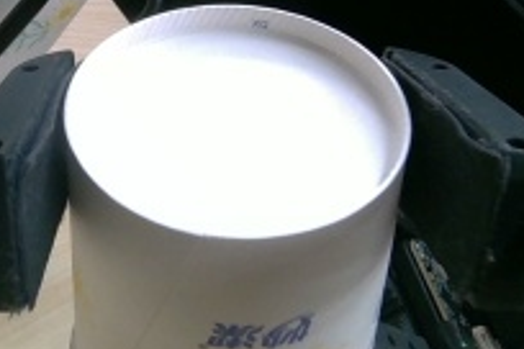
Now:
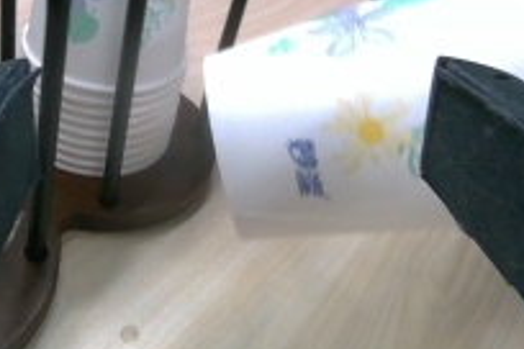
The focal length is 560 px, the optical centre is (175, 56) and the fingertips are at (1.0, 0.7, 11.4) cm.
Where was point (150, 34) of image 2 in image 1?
[10, 51]
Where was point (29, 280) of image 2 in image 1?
out of view
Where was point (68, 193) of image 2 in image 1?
out of view
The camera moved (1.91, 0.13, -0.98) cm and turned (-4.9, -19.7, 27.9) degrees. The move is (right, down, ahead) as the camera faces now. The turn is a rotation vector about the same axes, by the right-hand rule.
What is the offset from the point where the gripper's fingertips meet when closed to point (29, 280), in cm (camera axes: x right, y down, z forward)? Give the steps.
Match in image 1: out of view, so can't triangulate
Estimated depth ~ 19.1 cm
Right of the camera = (x - centre x) * depth / focal length = (29 - 175) * 19.1 / 560 = -5.0 cm
Down from the camera = (y - centre y) * depth / focal length = (280 - 56) * 19.1 / 560 = 7.6 cm
From the fingertips = (right, down, depth) - fingertips = (-5.0, 7.6, 19.1) - (1.0, 0.7, 11.4) = (-6.0, 6.9, 7.7) cm
Is that point where the fingertips would close? no
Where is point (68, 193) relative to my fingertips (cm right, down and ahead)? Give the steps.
Match in image 1: out of view, so can't triangulate
Estimated depth ~ 22.7 cm
Right of the camera = (x - centre x) * depth / focal length = (68 - 175) * 22.7 / 560 = -4.3 cm
Down from the camera = (y - centre y) * depth / focal length = (193 - 56) * 22.7 / 560 = 5.6 cm
From the fingertips = (right, down, depth) - fingertips = (-4.3, 5.6, 22.7) - (1.0, 0.7, 11.4) = (-5.3, 4.9, 11.3) cm
Is that point where the fingertips would close? no
